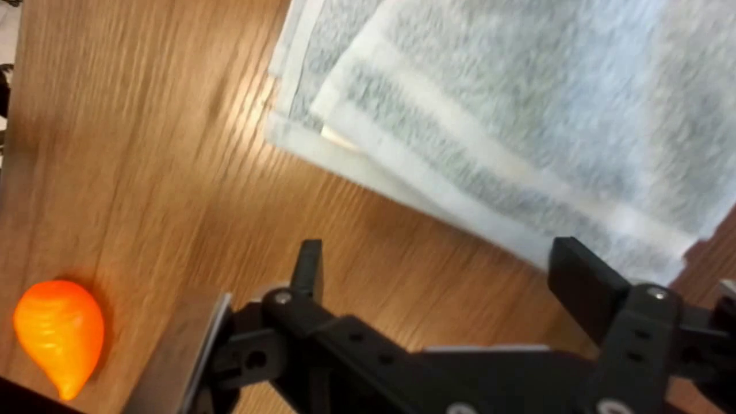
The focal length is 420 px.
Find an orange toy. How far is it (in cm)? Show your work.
Location: (60, 333)
Edges: (30, 286), (94, 370)
Size in pixels = √((94 - 30)² + (370 - 286)²) = 106 px
Actual size ≈ 5.6 cm
Depth = focal length × actual size / size in pixels = 420 × 5.6 / 106 = 22.2 cm
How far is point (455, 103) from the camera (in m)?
0.170
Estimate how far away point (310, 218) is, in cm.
19.9
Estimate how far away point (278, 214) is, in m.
0.201
